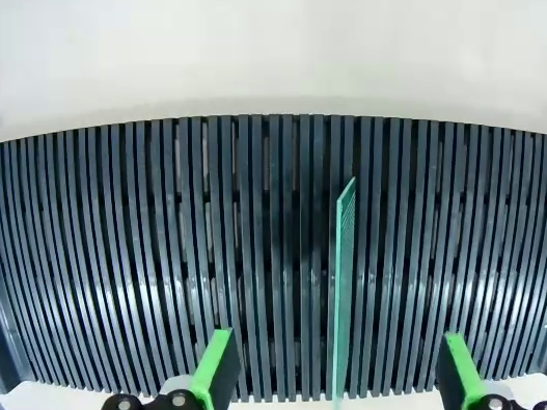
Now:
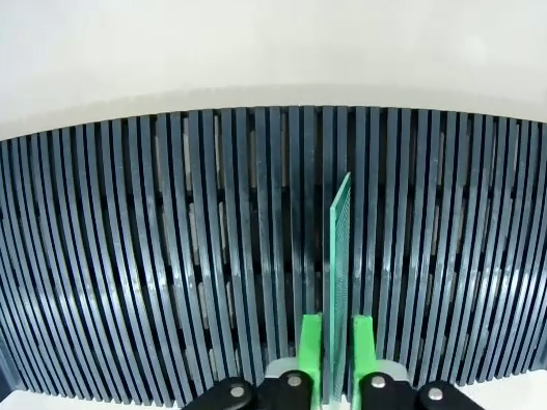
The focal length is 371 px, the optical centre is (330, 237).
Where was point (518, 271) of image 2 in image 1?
[514, 274]
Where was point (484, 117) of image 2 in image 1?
[480, 127]
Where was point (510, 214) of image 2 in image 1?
[505, 219]
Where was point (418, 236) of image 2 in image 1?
[418, 238]
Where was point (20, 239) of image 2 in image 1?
[40, 232]
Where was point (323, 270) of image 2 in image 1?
[329, 268]
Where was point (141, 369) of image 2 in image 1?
[152, 361]
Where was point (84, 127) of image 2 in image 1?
[109, 128]
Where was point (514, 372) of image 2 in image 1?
[511, 374]
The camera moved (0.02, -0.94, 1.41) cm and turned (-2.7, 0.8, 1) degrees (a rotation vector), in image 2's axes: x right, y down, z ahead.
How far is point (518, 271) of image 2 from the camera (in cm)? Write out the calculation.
Match in image 1: (514, 274)
Lens distortion: too large to triangulate
Estimated depth ≈ 20.9 cm
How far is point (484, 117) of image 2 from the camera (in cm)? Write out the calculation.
Match in image 1: (480, 127)
Lens distortion: too large to triangulate
Estimated depth ≈ 17.9 cm
